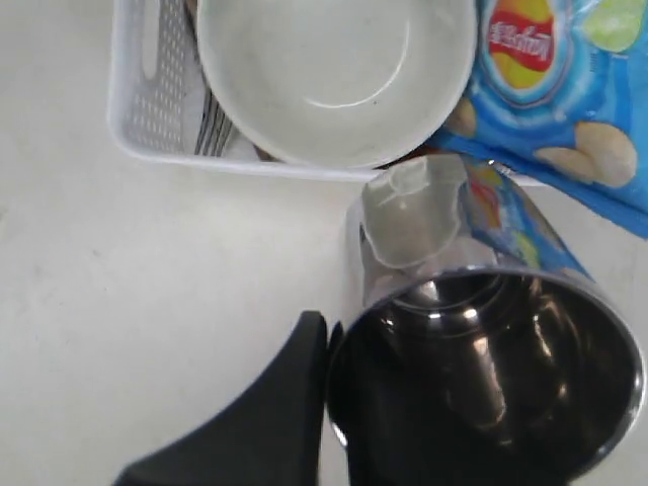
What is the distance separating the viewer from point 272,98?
0.896ft

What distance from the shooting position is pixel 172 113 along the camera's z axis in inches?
11.12

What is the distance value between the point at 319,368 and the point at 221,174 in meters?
0.231

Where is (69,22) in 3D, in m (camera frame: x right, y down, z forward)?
(-0.156, -0.124, 0.309)

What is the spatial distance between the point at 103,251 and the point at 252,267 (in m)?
0.089

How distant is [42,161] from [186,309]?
12.5 cm

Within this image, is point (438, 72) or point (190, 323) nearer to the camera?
point (438, 72)

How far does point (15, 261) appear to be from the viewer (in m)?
0.301

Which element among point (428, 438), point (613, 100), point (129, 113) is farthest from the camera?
point (129, 113)

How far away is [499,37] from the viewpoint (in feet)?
0.727

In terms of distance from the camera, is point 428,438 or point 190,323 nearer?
point 428,438

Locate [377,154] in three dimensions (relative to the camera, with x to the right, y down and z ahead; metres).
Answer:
(0.028, -0.036, 0.258)

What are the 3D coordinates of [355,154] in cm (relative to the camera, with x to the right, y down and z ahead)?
(1.7, -3.7, 26.4)

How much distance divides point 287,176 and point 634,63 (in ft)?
0.604

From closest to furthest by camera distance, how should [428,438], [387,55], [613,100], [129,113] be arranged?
[428,438]
[613,100]
[129,113]
[387,55]

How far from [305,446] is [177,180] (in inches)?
10.31

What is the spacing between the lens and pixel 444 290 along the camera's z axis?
16.2 centimetres

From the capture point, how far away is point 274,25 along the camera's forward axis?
0.900ft

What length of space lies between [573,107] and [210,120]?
196 mm

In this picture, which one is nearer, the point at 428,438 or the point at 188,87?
the point at 428,438

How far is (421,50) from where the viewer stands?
0.874 feet

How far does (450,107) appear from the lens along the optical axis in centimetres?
24.7

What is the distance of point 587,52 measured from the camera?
194 mm
